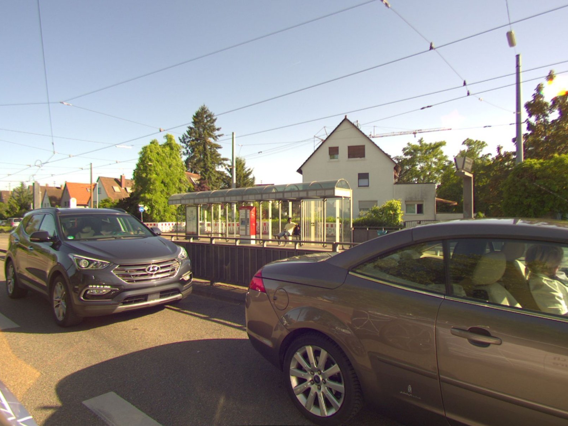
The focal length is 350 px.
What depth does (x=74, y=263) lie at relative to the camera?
15.1ft

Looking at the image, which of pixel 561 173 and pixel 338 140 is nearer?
pixel 561 173

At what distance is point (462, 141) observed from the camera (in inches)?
1738

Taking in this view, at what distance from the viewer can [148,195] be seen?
44.1 metres

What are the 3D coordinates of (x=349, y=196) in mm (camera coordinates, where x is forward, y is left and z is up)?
(15404, -2825, 684)

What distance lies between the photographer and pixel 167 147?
161 ft

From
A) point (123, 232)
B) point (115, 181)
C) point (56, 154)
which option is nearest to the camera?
point (123, 232)

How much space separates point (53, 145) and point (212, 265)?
15.4 metres

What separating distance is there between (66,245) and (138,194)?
141ft

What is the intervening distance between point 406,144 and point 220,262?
55914 mm

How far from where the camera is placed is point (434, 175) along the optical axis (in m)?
58.7

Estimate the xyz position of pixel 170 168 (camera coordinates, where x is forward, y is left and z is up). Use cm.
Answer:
(4754, 1534, 589)

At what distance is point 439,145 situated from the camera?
5332 cm

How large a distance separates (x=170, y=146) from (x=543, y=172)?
42.9 meters

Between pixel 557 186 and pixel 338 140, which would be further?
pixel 338 140

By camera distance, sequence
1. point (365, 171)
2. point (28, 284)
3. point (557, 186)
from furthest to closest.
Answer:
point (365, 171) → point (557, 186) → point (28, 284)

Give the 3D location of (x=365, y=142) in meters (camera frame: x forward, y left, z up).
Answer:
(35.97, -8.20, 6.96)

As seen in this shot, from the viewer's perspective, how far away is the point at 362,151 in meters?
36.1

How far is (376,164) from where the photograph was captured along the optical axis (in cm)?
3560

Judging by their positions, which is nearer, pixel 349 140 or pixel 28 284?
pixel 28 284

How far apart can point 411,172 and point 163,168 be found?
118 feet

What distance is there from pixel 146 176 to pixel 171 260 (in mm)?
42655

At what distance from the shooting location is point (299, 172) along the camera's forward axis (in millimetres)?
38034
